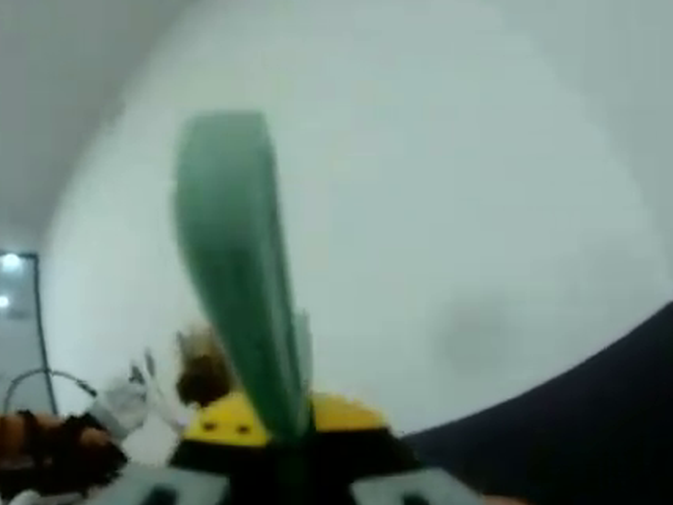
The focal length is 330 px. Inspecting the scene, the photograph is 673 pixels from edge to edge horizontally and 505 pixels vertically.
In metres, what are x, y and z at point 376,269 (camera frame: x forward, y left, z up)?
(0.616, -0.075, -0.032)

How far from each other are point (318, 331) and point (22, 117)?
183.4 cm

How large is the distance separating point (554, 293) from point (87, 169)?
2041 mm

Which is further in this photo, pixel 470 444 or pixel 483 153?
pixel 483 153

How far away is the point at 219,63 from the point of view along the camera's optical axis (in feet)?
2.968

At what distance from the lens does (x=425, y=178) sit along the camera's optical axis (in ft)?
1.915

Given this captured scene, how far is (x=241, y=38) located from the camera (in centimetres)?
86.7

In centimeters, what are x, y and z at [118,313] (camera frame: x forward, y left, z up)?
(106.9, 83.6, -25.4)

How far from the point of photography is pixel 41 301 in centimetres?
181.0

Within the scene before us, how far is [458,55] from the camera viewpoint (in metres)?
0.555

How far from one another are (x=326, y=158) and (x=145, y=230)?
2.370ft

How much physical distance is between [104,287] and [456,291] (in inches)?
52.43

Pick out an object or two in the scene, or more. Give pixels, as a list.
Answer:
- darker green broom handle (235, 263)

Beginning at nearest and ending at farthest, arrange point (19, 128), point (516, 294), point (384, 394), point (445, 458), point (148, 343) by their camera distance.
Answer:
point (445, 458), point (516, 294), point (384, 394), point (148, 343), point (19, 128)

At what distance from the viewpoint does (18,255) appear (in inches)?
70.26

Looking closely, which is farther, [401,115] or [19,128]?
[19,128]

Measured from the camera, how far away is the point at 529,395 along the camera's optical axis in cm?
43.7

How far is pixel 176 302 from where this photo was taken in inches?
34.84
